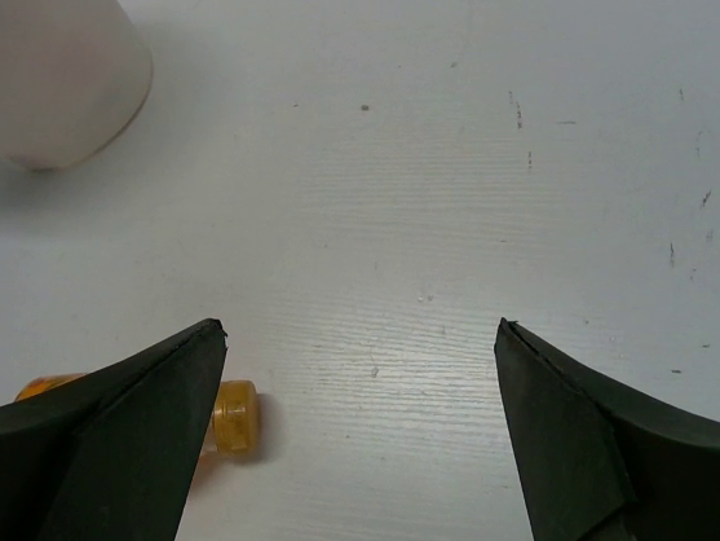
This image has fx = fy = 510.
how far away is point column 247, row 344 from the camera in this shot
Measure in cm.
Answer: 32.5 centimetres.
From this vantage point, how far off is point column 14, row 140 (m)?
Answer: 0.383 metres.
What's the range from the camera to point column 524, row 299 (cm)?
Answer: 29.7 centimetres.
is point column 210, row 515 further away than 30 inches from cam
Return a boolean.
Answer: False
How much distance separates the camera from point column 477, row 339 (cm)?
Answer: 29.4 centimetres.
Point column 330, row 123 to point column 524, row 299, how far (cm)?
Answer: 19.3 centimetres.
